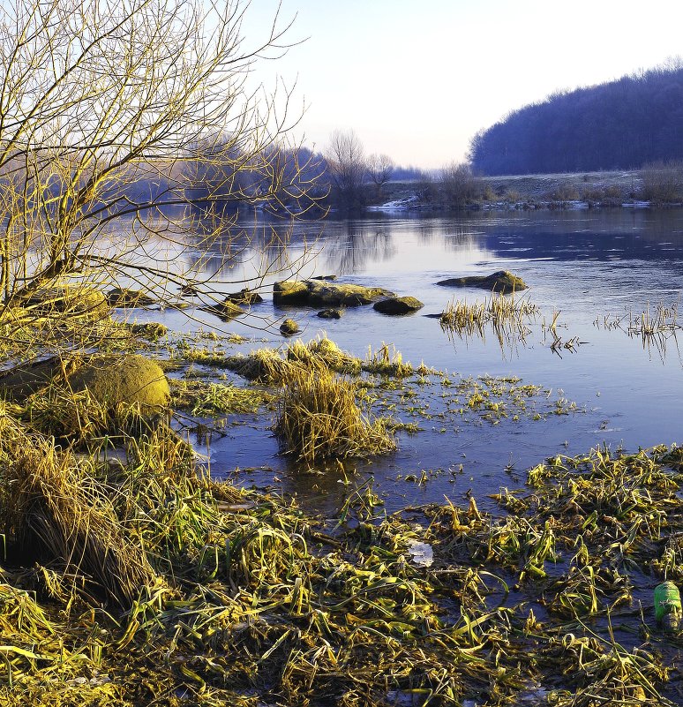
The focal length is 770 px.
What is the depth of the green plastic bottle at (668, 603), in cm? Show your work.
Edges: (666, 581), (671, 631)
Real size ≈ 29.5 cm
Size in pixels = √((671 - 666)² + (631 - 581)²) = 50 px
Depth = focal length × real size / size in pixels = 770 × 29.5 / 50 = 454.3 cm
